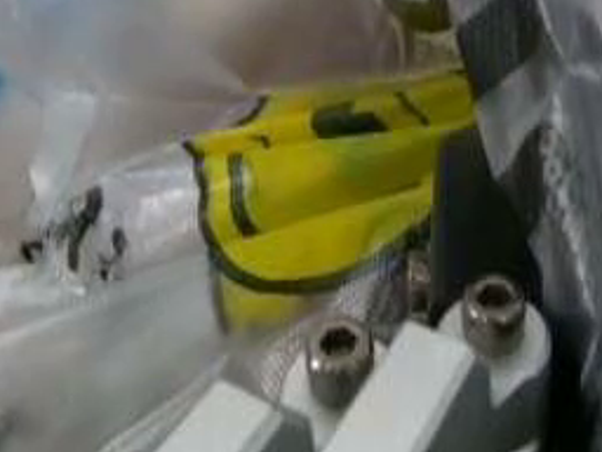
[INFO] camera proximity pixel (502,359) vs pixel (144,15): pixel (502,359)
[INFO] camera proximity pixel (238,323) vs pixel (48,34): pixel (238,323)
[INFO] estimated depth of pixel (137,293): 14.3 cm
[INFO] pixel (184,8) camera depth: 15.1 cm
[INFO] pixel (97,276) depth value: 14.6 cm
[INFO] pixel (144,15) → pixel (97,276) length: 3.8 cm
